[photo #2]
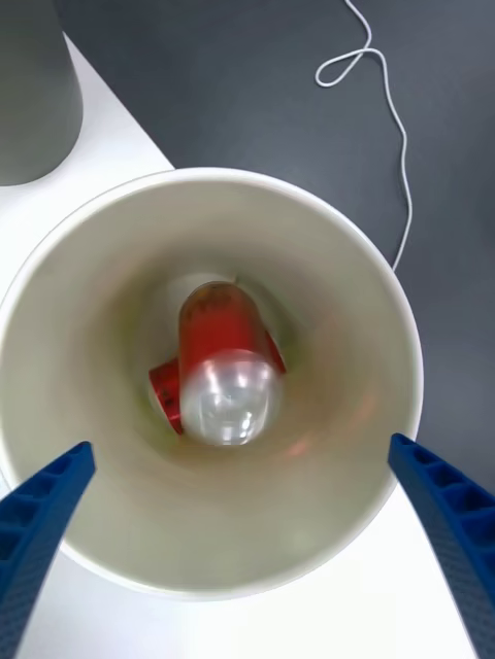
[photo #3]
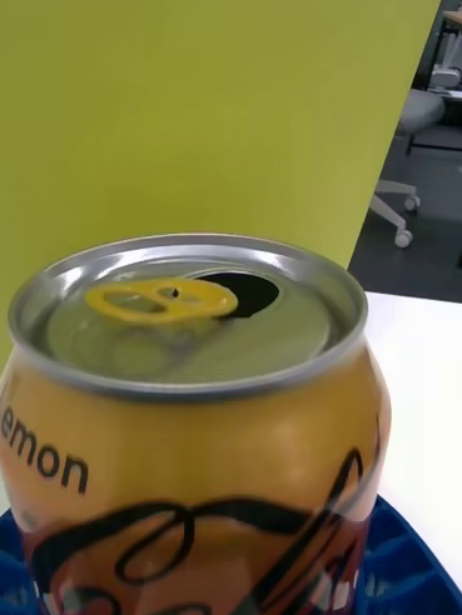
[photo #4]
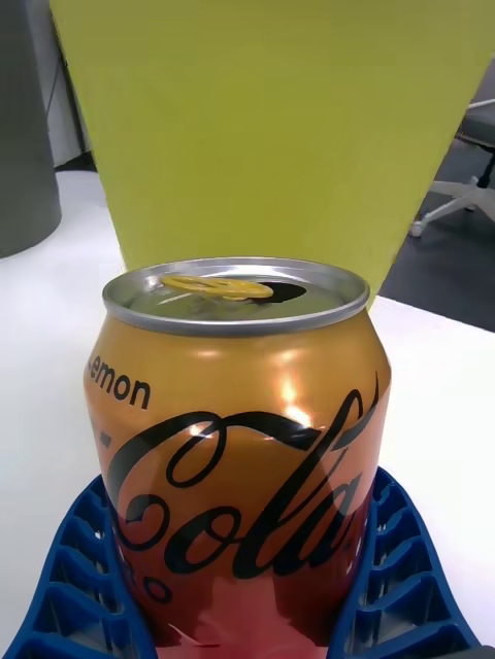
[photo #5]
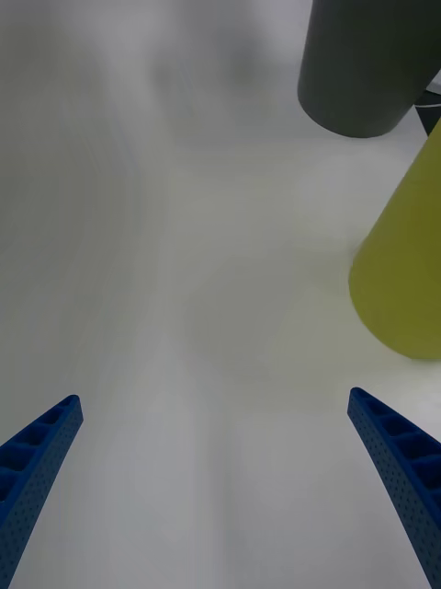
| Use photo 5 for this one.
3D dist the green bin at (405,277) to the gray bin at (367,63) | 26cm |
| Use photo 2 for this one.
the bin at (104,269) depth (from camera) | 25cm |
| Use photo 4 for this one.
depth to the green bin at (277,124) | 14cm |
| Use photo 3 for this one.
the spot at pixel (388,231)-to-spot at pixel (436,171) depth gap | 53cm |
